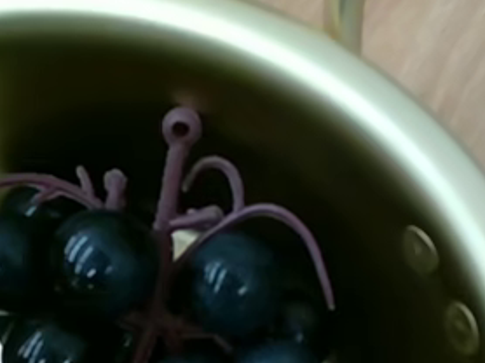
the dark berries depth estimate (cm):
13
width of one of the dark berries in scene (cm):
2
